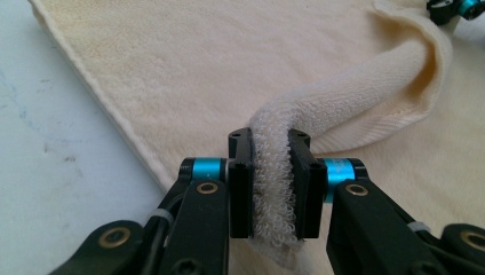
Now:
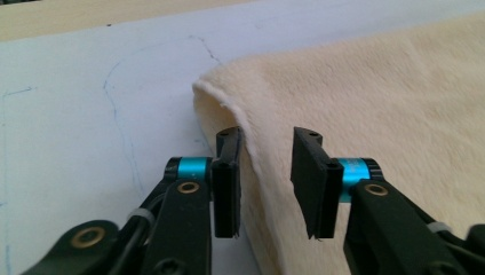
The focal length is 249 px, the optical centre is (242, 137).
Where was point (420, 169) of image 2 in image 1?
[232, 47]
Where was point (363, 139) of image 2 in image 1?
[189, 34]
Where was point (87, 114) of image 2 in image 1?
out of view
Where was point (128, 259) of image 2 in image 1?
on the gripper
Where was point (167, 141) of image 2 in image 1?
[26, 49]
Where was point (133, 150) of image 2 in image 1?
out of view
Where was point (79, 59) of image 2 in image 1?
out of view
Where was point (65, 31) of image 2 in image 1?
out of view
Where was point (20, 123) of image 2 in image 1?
out of view
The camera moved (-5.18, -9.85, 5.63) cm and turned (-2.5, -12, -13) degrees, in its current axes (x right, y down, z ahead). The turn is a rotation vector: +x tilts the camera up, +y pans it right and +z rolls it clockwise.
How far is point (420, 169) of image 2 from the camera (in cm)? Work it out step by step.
Match in image 1: (232, 47)
Lens distortion: small
Without the rotation = (232, 47) rotated by (2.5, 12, 13) degrees = (307, 38)
Shift in y = 38 - 169 = -131 px
Pixels from centre = 38 - 137 = -99 px
Depth = (focal length * move down - pixels from centre * move ahead) / shift = (249 * (-9.85) - (-99) * 5.63) / (-131) = (-2452.65 - (-557.37)) / (-131) = -1895.28 / (-131) = 14.5 cm
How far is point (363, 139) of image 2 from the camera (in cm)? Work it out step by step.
Match in image 1: (189, 34)
Lens distortion: small
Without the rotation = (189, 34) rotated by (2.5, 12, 13) degrees = (267, 19)
Shift in y = 19 - 139 = -120 px
Pixels from centre = 19 - 137 = -118 px
Depth = (focal length * move down - pixels from centre * move ahead) / shift = (249 * (-9.85) - (-118) * 5.63) / (-120) = (-2452.65 - (-664.34)) / (-120) = -1788.31 / (-120) = 14.9 cm
